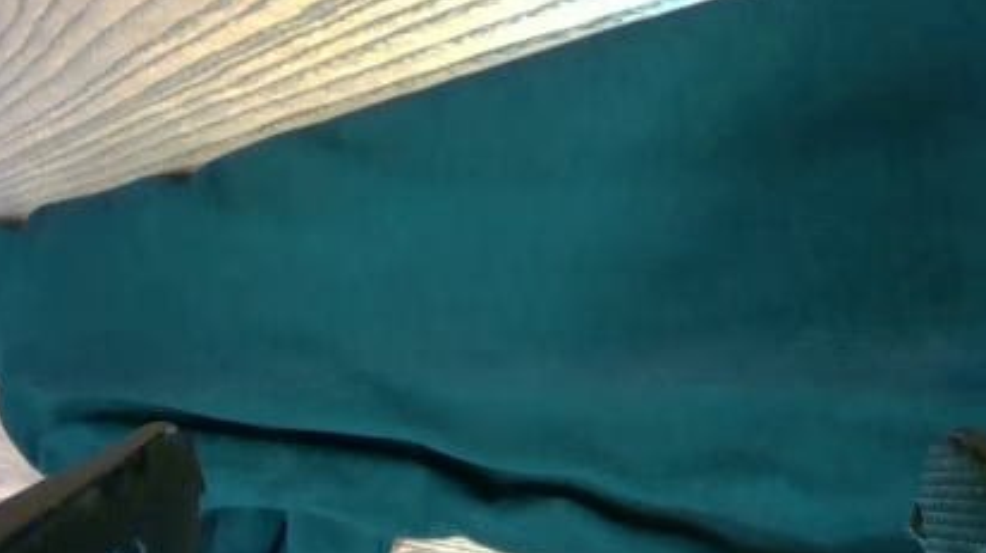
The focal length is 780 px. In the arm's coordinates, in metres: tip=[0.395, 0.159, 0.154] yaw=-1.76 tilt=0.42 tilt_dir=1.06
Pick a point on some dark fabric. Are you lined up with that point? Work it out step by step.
Dark fabric: at (582, 314)
Spot straight below the gripper: (768, 157)
Error right in the picture ≈ -0.059 m
Error up in the picture ≈ -0.063 m
Picture right, in the arm's axes = (cos(yaw), sin(yaw)) = (cos(-1.76), sin(-1.76)) = (-0.188, -0.982)
Picture up, in the arm's axes = (-sin(yaw), cos(yaw)) = (0.982, -0.188)
Move = error right × picture right + error up × picture up = -0.059 × (-0.188, -0.982) + (-0.063) × (0.982, -0.188) = (-0.051, 0.070) m
Target = tip + move = (0.395, 0.159) + (-0.051, 0.070) = (0.344, 0.229) m
Length of the move = √((-0.051)² + 0.070²) = 0.087 m
Lined up (within 0.02 m)? 0.087 ≥ 0.02, so no
